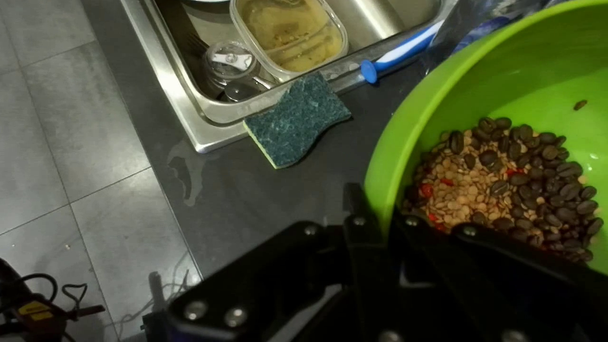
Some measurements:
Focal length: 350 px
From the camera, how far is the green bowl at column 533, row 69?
About 8.0 inches.

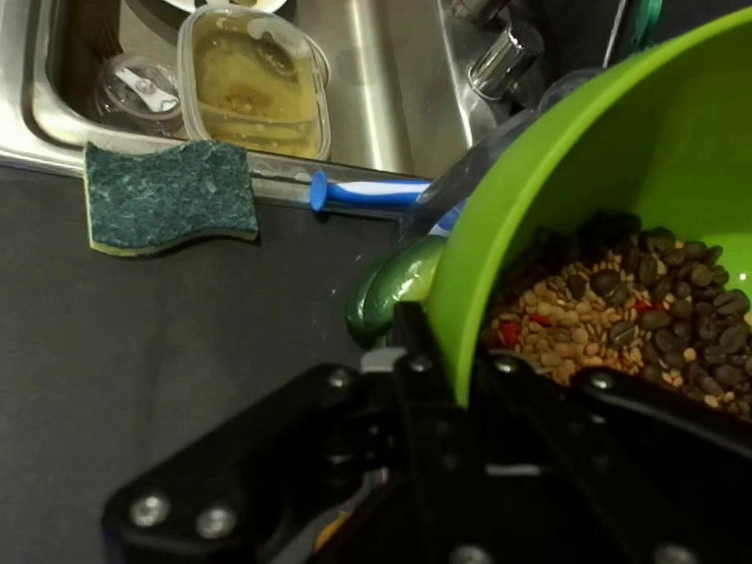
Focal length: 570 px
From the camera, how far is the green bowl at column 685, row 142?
About 8.1 inches.

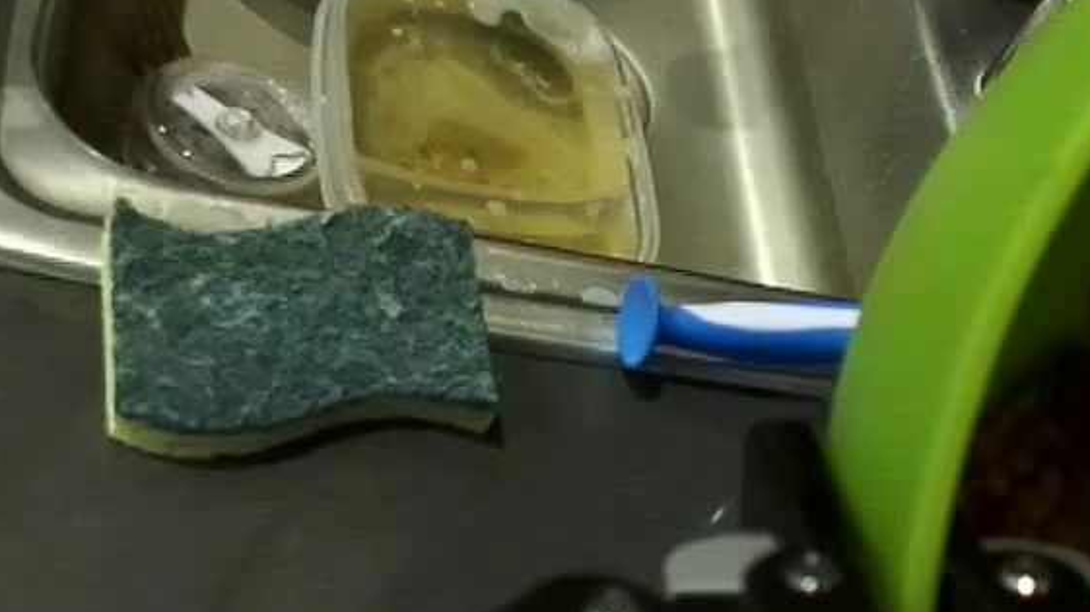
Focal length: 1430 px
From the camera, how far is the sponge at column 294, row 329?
About 15.7 inches.

